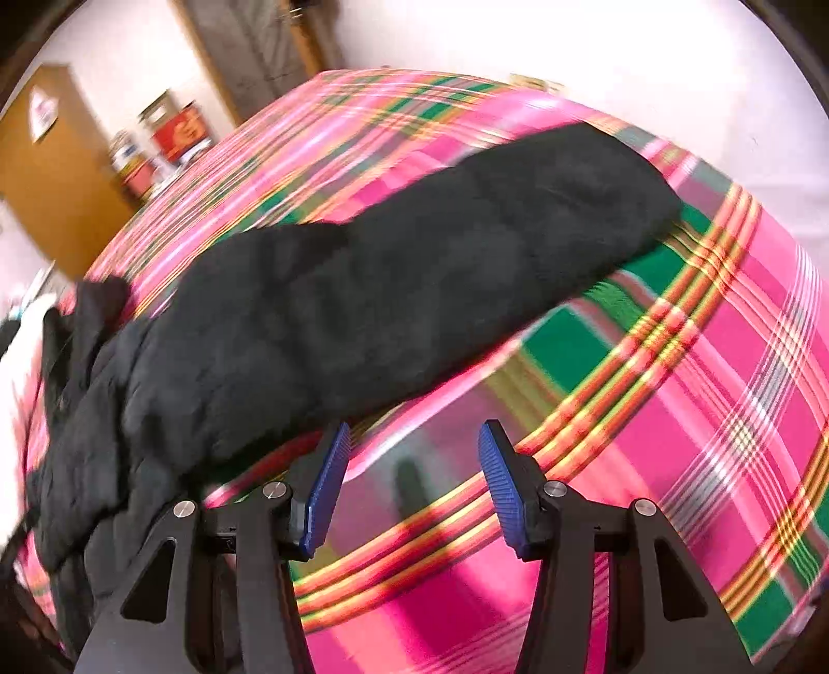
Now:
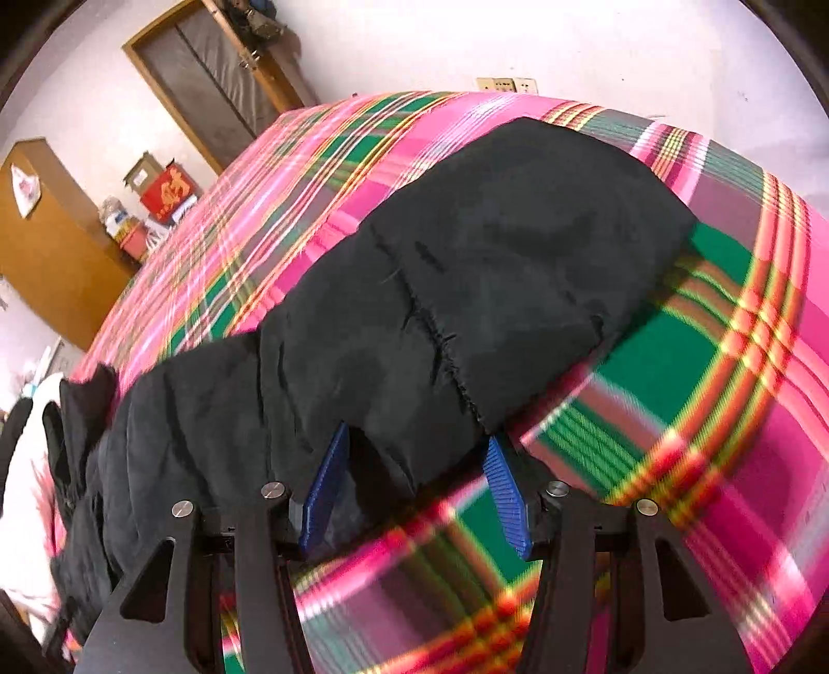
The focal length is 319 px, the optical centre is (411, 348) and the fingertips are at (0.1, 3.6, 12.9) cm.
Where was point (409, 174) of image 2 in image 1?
[485, 138]
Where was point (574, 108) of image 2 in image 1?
[610, 120]
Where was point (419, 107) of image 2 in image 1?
[482, 89]
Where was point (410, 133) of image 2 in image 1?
[476, 107]
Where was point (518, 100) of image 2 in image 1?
[564, 104]
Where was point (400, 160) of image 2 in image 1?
[473, 126]
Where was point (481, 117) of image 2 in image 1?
[538, 110]
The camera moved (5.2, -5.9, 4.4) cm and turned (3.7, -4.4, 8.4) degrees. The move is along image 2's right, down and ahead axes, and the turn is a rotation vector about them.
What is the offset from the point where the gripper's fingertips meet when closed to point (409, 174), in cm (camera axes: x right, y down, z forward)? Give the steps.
Match in image 1: (485, 138)
Lens distortion: too large to triangulate
Depth ≈ 18.4 cm
Right of the camera ≈ -0.1 cm
Down from the camera ≈ -11.2 cm
From the fingertips = (right, down, depth) - fingertips = (-0.1, -11.2, 18.4) - (0.1, 3.6, 12.9) = (-0.2, -14.8, 5.5) cm
Is that point where the fingertips would close? no
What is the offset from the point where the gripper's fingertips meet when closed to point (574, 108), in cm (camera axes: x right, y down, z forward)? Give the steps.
Match in image 1: (610, 120)
Lens distortion: too large to triangulate
Depth ≈ 13.9 cm
Right of the camera ≈ 10.4 cm
Down from the camera ≈ -15.2 cm
From the fingertips = (right, down, depth) - fingertips = (10.4, -15.2, 13.9) - (0.1, 3.6, 12.9) = (10.3, -18.8, 1.0) cm
Is that point where the fingertips would close? no
